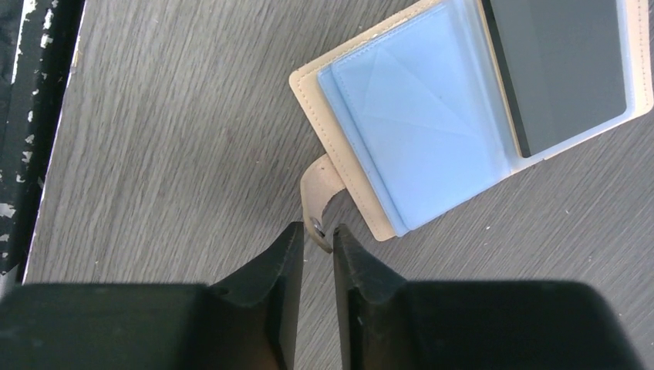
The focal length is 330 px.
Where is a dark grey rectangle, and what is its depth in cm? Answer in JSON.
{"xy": [554, 36], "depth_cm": 15.1}
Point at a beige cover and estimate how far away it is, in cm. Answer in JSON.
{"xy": [321, 185], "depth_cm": 16.9}
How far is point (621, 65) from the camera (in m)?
0.16
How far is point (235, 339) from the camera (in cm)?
5.0
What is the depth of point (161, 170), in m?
0.16
